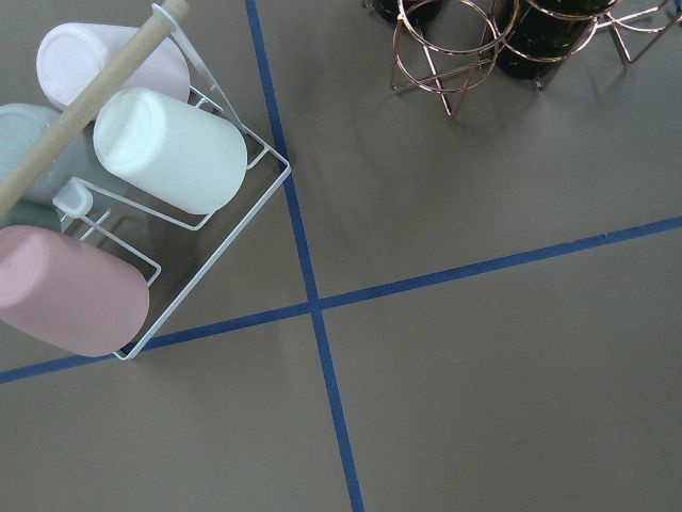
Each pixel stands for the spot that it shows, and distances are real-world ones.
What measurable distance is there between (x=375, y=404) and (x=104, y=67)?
323mm

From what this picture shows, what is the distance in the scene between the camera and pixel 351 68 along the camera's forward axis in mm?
469

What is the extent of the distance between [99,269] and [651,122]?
48.0 cm

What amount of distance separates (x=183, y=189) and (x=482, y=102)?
11.19 inches

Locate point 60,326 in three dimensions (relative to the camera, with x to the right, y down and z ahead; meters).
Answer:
(-0.183, 0.044, 0.323)

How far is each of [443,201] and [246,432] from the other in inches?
10.55

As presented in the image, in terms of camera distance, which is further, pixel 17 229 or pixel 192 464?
pixel 192 464

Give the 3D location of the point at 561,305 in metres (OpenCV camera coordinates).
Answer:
(0.191, 0.041, 0.432)

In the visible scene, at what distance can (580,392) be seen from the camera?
1.385ft

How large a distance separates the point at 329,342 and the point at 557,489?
0.23m

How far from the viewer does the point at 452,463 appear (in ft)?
1.37

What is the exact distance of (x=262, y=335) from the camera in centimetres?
44.0

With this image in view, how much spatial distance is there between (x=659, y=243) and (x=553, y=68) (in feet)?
0.59

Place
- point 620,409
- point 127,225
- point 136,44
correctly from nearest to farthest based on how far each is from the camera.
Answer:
point 136,44 < point 620,409 < point 127,225

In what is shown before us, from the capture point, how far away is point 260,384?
1.423ft

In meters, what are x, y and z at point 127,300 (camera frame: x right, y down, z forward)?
(-0.156, 0.030, 0.362)

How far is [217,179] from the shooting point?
348 mm

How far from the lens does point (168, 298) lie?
0.45 metres

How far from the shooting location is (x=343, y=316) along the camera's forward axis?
1.440ft

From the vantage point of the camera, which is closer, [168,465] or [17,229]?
[17,229]

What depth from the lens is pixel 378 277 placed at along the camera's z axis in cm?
44.2

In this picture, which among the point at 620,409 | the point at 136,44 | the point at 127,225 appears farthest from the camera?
the point at 127,225

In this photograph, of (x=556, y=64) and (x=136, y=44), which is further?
(x=556, y=64)
